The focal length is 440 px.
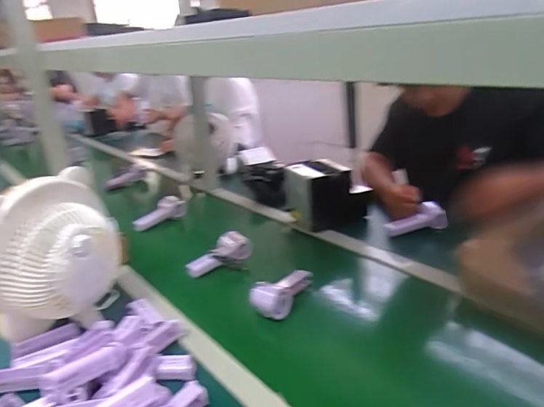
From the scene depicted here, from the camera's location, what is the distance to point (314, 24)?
366 mm

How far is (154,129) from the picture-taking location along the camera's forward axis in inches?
102.08

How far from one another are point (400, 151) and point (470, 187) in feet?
0.998

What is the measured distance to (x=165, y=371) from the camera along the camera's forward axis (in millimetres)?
666

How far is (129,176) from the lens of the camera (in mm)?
1645

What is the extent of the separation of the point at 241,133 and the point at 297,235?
91.3 cm

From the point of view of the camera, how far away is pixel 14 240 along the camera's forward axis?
715 millimetres

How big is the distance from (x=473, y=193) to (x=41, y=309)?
0.958 meters

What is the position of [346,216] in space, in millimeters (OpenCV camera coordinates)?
(190, 32, 1111)

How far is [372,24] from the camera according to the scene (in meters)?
0.329

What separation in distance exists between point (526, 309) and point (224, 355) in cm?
50.3

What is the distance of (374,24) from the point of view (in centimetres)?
32.9

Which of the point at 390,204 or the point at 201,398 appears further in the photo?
the point at 390,204

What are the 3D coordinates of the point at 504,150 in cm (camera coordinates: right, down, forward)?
(59.0, -13.6, 110.9)

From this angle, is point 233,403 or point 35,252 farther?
point 35,252

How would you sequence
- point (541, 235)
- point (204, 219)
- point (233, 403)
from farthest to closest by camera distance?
point (204, 219) > point (541, 235) > point (233, 403)

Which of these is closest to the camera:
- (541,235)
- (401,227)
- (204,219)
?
(541,235)

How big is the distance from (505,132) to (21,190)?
1.067 m

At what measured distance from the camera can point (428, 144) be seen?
1.234 metres

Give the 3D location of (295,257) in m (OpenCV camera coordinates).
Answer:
(0.061, 0.140, 1.125)

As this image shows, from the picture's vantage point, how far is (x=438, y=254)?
0.992 meters

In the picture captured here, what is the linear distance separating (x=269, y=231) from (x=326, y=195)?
0.246 m

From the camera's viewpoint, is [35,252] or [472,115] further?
[472,115]
